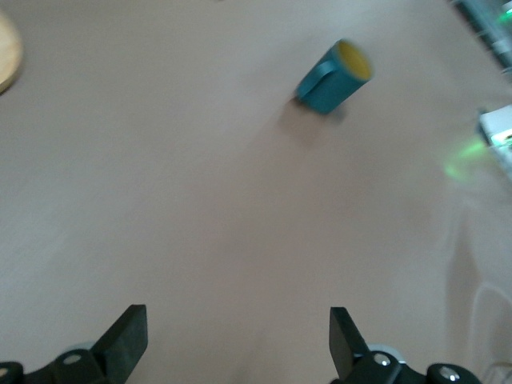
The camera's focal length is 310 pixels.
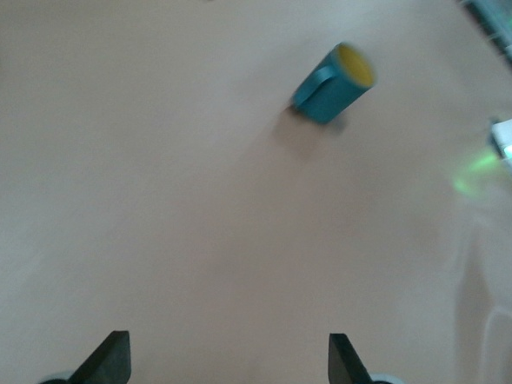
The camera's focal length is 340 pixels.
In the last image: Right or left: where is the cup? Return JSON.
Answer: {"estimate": "right"}
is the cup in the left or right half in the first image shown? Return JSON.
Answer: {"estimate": "right"}
